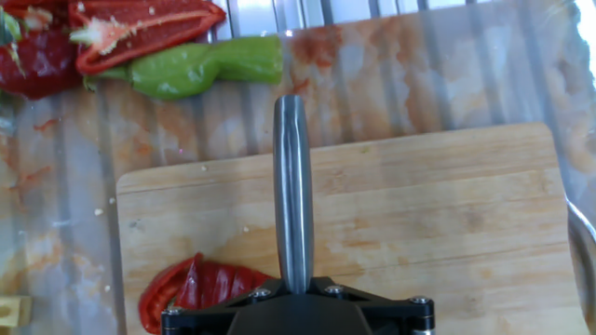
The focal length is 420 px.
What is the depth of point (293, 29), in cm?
35.8
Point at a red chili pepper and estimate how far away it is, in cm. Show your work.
Location: (133, 28)
Edge pixels: (71, 38), (204, 32)
Apparent size = √((204 − 71)² + (38 − 32)²) = 133 px
Physical size ≈ 10.0 cm
Depth = focal length × physical size ÷ apparent size = 420 × 10.0 ÷ 133 = 31.6 cm
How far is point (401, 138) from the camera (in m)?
0.325
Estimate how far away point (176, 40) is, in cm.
34.2
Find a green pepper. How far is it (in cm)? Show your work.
Location: (174, 73)
Edge pixels: (180, 46), (188, 96)
Apparent size = √((188 − 180)² + (96 − 46)²) = 51 px
Physical size ≈ 4.0 cm
Depth = focal length × physical size ÷ apparent size = 420 × 4.0 ÷ 51 = 32.9 cm
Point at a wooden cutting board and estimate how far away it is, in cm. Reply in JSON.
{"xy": [441, 209], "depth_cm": 31.7}
